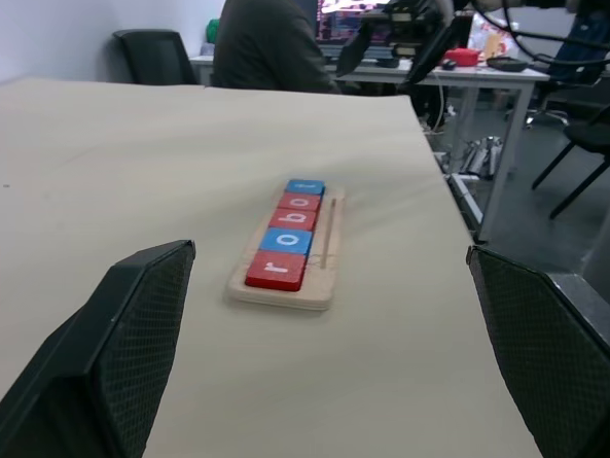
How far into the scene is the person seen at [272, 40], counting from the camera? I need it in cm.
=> 90.0 cm
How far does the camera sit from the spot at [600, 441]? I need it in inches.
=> 2.4 in
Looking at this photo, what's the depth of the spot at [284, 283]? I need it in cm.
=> 21.4 cm
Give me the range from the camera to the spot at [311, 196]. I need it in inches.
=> 12.3 in
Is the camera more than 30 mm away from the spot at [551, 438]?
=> yes
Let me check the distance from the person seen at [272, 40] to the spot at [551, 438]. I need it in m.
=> 0.956 m
